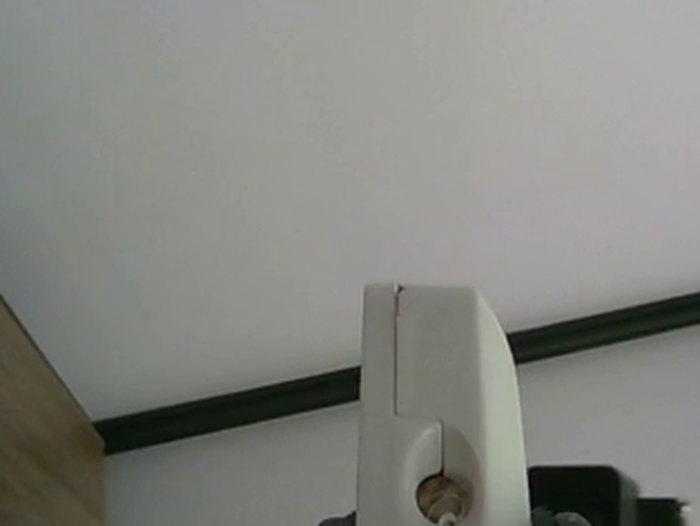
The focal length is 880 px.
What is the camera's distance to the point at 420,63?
2.170ft

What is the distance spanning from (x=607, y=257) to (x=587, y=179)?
0.141 metres

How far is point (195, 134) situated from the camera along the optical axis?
67.6cm

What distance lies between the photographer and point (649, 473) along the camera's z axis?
0.897 m

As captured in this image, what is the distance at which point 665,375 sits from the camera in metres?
0.967

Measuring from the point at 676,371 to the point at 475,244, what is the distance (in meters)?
0.309

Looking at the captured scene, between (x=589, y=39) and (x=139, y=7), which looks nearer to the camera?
(x=139, y=7)

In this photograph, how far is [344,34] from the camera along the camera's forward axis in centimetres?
62.9

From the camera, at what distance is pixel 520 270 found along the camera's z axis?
901 millimetres

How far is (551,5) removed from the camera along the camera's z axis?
64.1cm

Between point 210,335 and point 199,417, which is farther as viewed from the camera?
point 199,417

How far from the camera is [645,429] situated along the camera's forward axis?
0.929 meters

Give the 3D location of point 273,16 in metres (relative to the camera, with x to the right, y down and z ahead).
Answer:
(-0.052, -0.169, 0.607)

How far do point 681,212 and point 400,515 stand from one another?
869 millimetres

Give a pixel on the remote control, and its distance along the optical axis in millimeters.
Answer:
(431, 446), 85 millimeters

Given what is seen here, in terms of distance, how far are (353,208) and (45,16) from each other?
11.83 inches

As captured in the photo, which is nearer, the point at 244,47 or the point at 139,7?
the point at 139,7

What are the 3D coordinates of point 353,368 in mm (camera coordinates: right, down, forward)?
(5, 118, 982)
